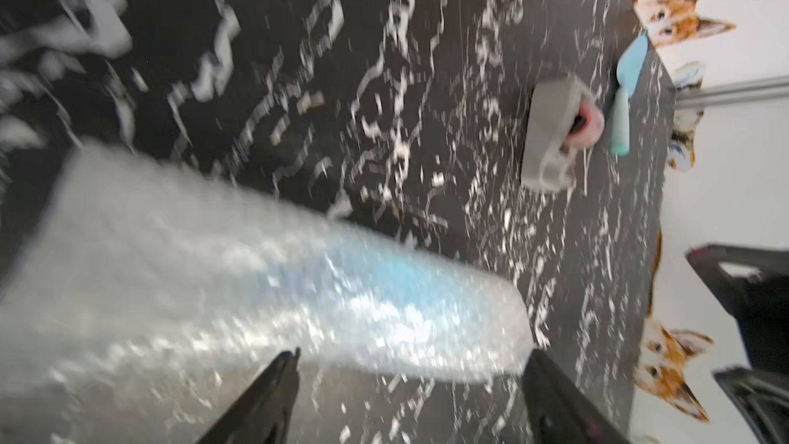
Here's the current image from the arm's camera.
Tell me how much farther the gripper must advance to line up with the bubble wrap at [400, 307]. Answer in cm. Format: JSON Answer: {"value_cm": 8.4}
